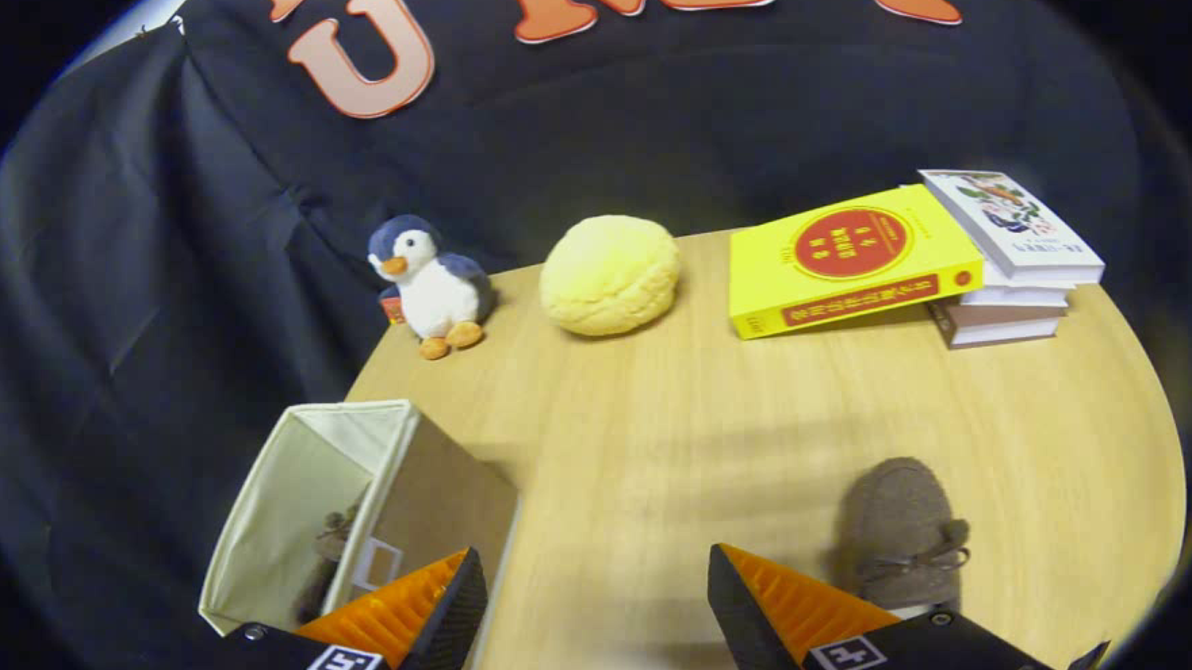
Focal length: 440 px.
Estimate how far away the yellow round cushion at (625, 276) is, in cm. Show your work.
Real span ≈ 15.7 cm
Endpoints: (539, 276), (679, 276)
Span in the image = 679 − 539 = 140 px
Distance = focal length × real span ÷ span in the image = 440 × 15.7 ÷ 140 = 49.3 cm
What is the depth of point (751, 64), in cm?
41.5
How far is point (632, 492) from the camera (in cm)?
37.7
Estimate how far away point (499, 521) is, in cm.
36.5
